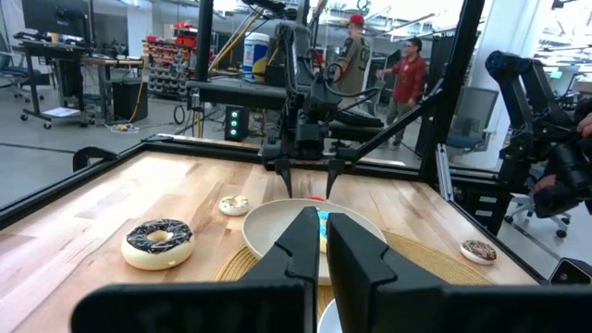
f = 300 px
**What is the distance between the camera and the point at (338, 226)?
A) 0.06 metres
B) 0.09 metres**
B)

**Which one's further back, the point at (365, 275) or the point at (493, 306)?
A) the point at (493, 306)
B) the point at (365, 275)**
B)

**So how far away from us is the point at (364, 307) in this picture?
A) 0.06 metres
B) 0.04 metres**
A)

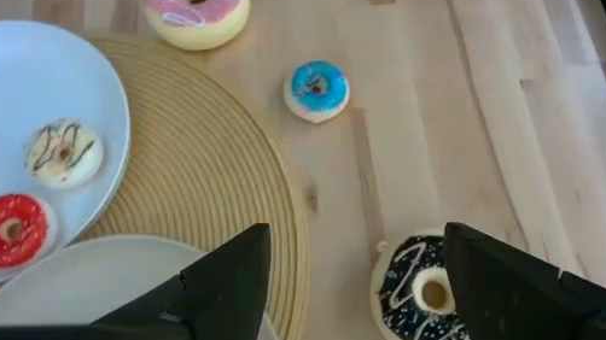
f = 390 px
**What is the distance between the camera and the point at (587, 18)?
A) 0.33 metres
B) 0.53 metres**
A)

**Which one's further back, the point at (114, 238) or the point at (390, 64)?
A) the point at (390, 64)
B) the point at (114, 238)**
A)

**So how far away from us is the point at (198, 174) in this picture?
A) 0.45 metres
B) 0.69 metres
C) 0.19 metres
D) 0.29 metres**
D)

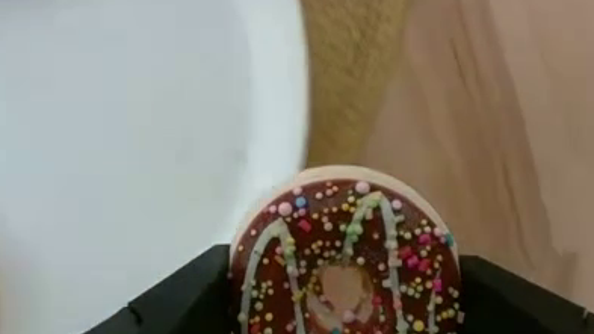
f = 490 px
**What is the distance between the camera and the point at (585, 74)?
A) 0.28 metres
B) 0.15 metres**
B)

**Which one's further back, the point at (467, 180) or the point at (207, 290)?
A) the point at (207, 290)
B) the point at (467, 180)**
B)

**So how far away from us is the point at (224, 238) in this picture?
A) 0.45 metres
B) 0.13 metres
C) 0.07 metres
D) 0.24 metres**
B)

